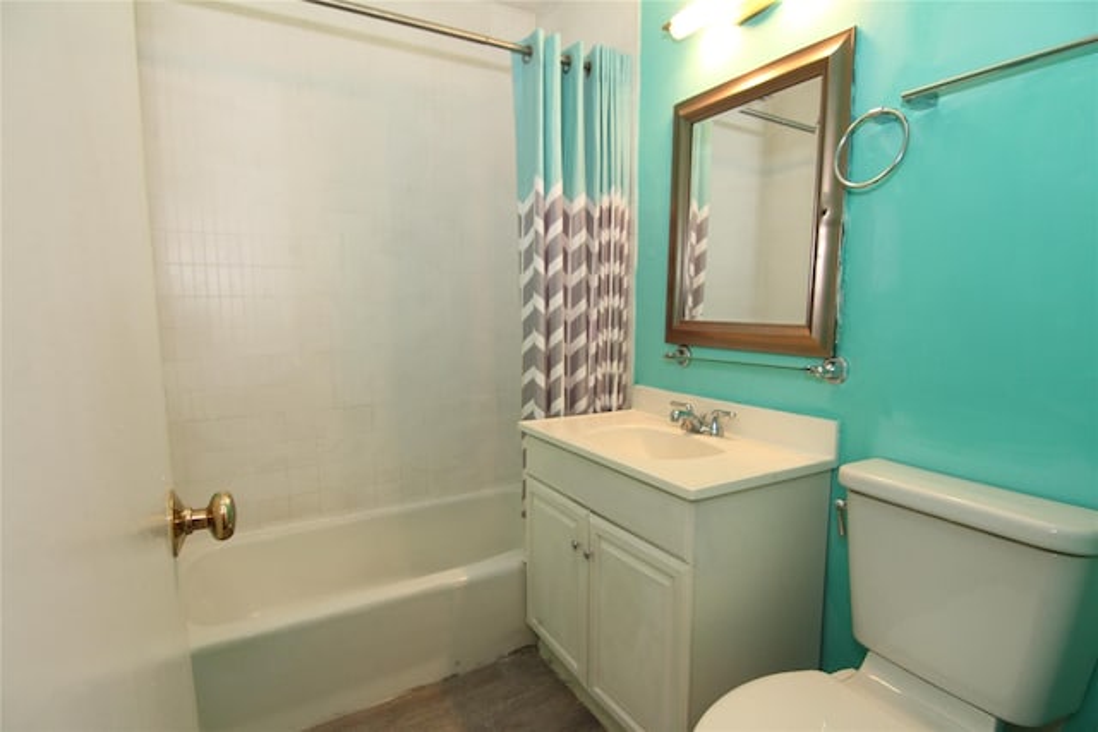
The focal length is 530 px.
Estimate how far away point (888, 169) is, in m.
1.237
